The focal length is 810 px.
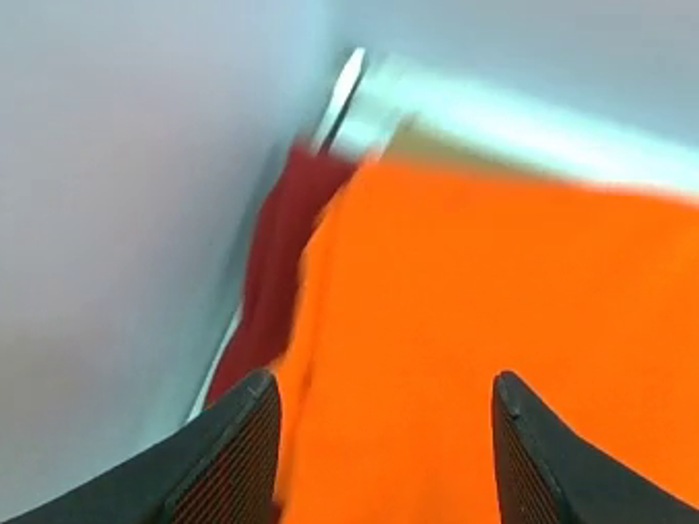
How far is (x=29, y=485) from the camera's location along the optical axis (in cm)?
29.9

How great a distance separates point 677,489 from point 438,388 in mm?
99

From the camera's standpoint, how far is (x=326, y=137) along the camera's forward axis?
44.5 centimetres

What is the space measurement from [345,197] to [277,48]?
0.300 ft

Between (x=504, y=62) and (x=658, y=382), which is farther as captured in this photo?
(x=504, y=62)

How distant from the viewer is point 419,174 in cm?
37.6

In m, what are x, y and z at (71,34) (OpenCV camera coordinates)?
(-0.078, -0.064, 0.236)

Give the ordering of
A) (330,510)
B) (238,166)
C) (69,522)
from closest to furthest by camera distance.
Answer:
(69,522) → (330,510) → (238,166)

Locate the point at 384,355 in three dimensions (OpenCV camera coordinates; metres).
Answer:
(0.014, 0.037, 0.321)

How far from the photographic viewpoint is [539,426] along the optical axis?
0.367 ft

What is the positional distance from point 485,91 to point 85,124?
0.824 feet

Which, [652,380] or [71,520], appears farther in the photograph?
[652,380]

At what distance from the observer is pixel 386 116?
0.457 meters

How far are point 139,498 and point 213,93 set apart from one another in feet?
0.893

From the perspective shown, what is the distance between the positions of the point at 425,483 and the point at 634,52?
22.0 centimetres

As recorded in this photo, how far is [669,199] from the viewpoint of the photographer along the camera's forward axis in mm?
355

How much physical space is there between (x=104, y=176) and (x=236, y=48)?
0.098 meters

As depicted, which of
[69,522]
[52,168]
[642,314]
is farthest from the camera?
[642,314]

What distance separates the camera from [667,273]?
1.096ft

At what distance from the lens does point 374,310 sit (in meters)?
0.329

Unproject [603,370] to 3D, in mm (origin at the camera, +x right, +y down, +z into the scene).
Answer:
(102, 43, 316)

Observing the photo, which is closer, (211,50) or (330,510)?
(330,510)

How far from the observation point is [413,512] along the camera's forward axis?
0.966 ft
